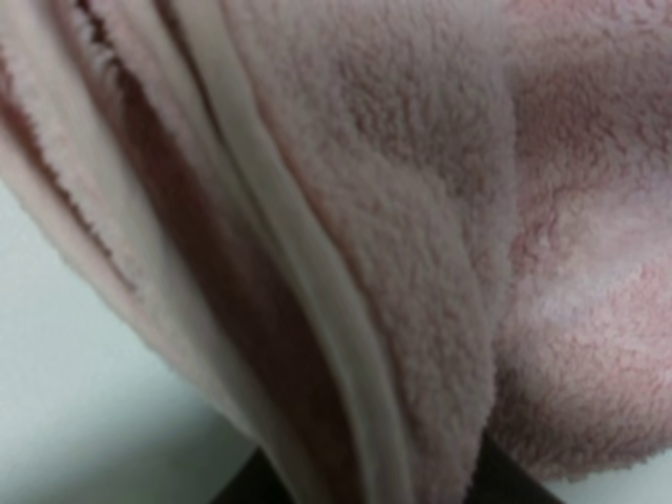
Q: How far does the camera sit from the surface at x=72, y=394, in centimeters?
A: Approx. 11.0 centimeters
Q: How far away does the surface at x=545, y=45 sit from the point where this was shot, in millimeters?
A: Approx. 117 millimeters
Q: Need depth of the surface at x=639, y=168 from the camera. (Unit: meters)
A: Approx. 0.120 meters
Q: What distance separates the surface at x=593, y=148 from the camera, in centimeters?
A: Approx. 12.0 centimeters
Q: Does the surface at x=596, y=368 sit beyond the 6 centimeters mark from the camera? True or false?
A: True
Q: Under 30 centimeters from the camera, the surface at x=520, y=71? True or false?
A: True
